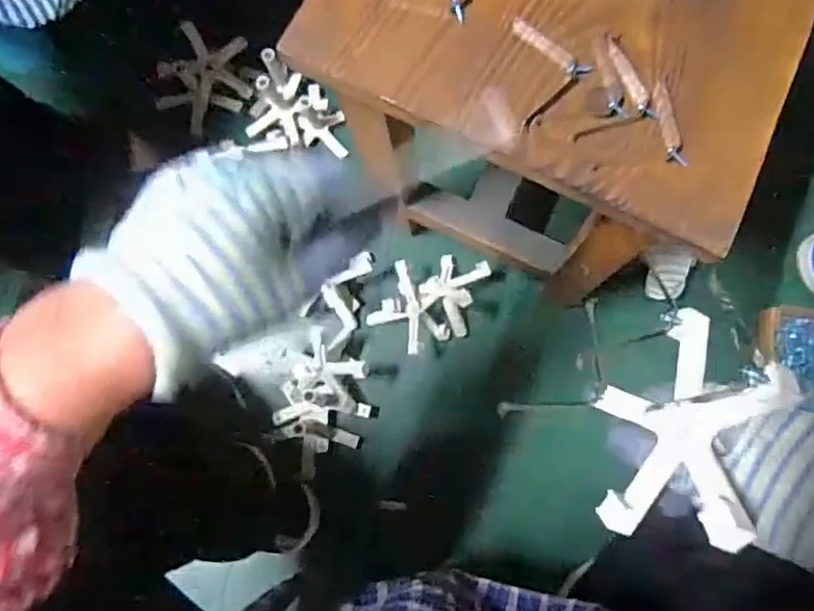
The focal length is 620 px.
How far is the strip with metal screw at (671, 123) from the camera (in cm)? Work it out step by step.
Endpoints: (657, 80), (679, 165)
Actual size ≈ 5.2 cm
Apparent size = sqrt((679 - 657)^2 + (165 - 80)^2) = 88 px
Distance = focal length * actual size / apparent size = 620 * 5.2 / 88 = 36.6 cm
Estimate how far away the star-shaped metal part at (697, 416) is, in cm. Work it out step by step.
Endpoints: (707, 320), (707, 539)
Actual size ≈ 10.4 cm
Apparent size = 539 - 320 = 219 px
Distance = focal length * actual size / apparent size = 620 * 10.4 / 219 = 29.4 cm
